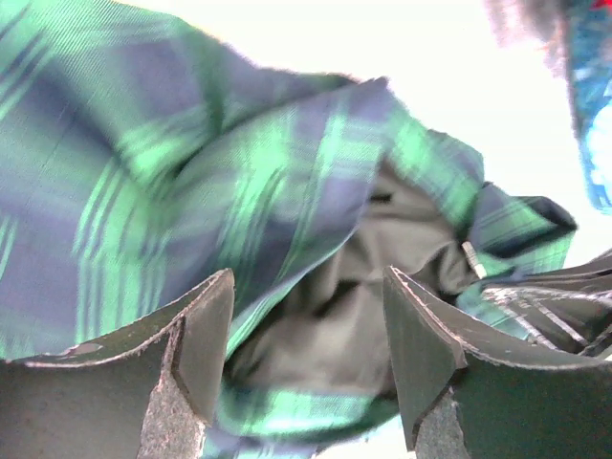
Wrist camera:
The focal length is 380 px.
Q1. I'd like the distance from the camera to point (280, 415). Answer in cm.
A1. 21.3 centimetres

Q2. How far is point (595, 316) from where the picture was taken? Answer in cm.
A2. 26.3 centimetres

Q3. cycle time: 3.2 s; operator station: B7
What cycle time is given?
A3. The cycle time is 3.2 s.

Q4. distance camera point (430, 77)
Answer in cm.
A4. 37.7 centimetres

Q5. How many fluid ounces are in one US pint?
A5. 16 US fluid ounces

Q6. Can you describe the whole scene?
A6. A rumpled plaid cloth item in green and navy lies on a bright white surface, with part of its dark grey-brown inner side showing. Two black gripper fingers reach in from the bottom edge, and more dark shapes are at the right edge. Some blurry blue, red and pinkish things are partly in view at the top right.

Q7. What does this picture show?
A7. It shows a crumpled green and navy plaid cloth item with a dark inner side, lying on a white surface in front of black gripper fingers.

Q8. In this photo, does point (268, 316) lie less than 10 centimetres from the point the shot was taken from? Answer yes or no.
A8. no

